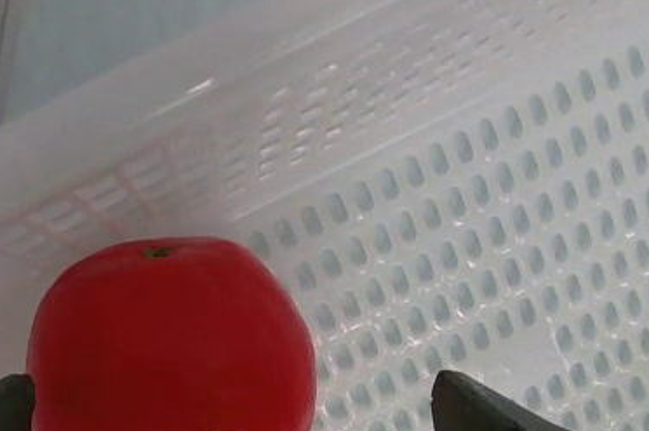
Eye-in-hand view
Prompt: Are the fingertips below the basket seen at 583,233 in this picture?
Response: Yes

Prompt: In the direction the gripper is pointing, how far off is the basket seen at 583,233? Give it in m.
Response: 0.087 meters

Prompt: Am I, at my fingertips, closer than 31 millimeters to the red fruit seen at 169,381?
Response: Yes

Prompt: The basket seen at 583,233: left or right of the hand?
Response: Right

